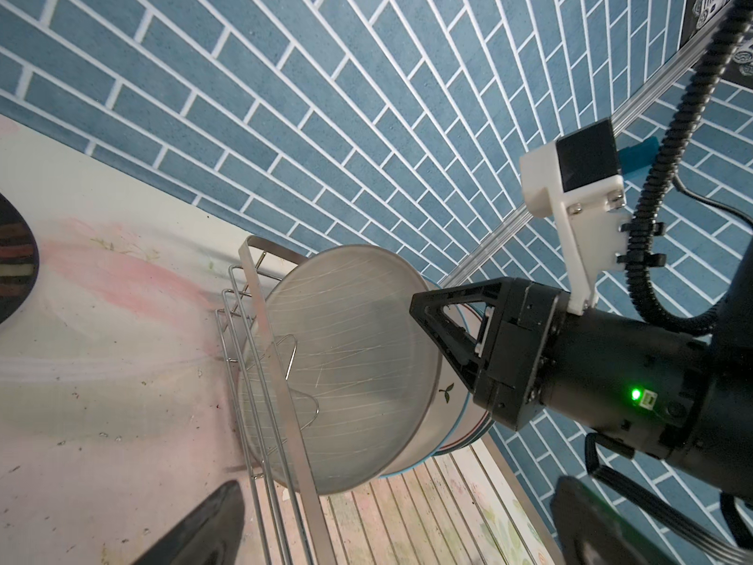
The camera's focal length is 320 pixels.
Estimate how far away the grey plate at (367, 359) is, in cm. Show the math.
True size ≈ 19.0 cm
Edge pixels: (332, 248), (392, 460)
Apparent size = sqrt((392 - 332)^2 + (460 - 248)^2) = 220 px
Distance = focal length * true size / apparent size = 320 * 19.0 / 220 = 27.6 cm
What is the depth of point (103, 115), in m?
0.385
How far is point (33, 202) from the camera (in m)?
0.297
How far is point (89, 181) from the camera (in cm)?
36.0
